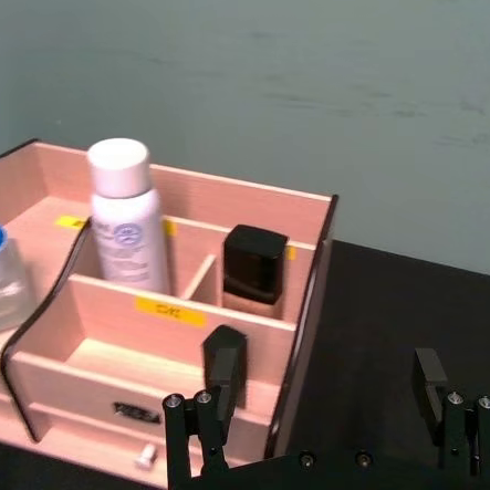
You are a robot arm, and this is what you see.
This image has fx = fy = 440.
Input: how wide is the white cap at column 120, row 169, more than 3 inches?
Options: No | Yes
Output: No
